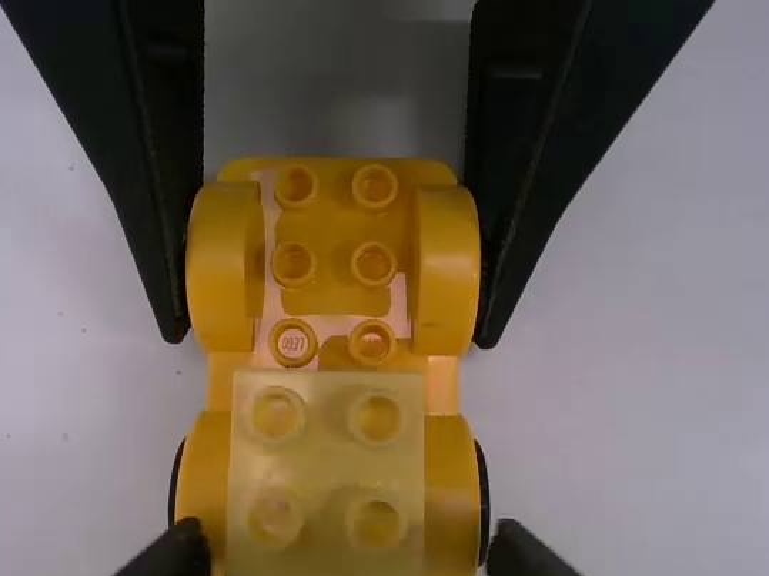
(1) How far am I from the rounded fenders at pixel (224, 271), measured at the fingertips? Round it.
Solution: roughly 2 inches
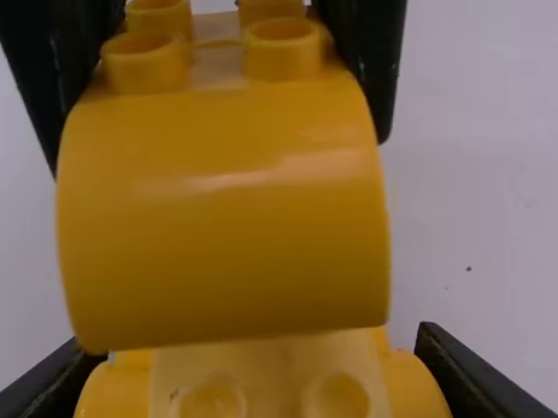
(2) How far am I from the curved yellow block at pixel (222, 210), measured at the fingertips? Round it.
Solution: roughly 2 inches
